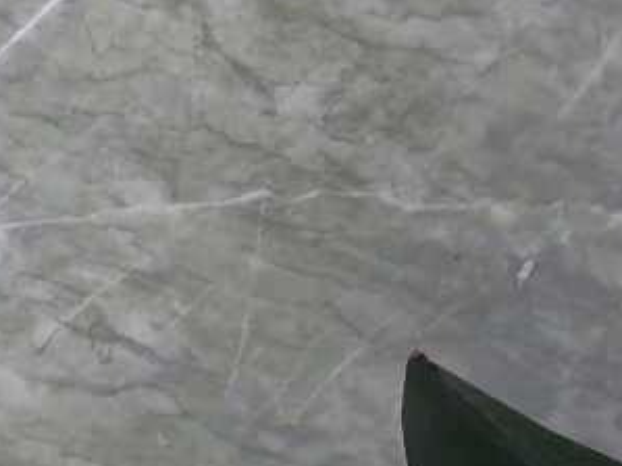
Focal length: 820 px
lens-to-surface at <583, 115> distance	10.2 in
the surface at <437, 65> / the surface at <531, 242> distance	2.4 in
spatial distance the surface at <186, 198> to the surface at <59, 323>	2.3 in
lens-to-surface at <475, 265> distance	10.4 in
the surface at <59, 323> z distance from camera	9.9 in
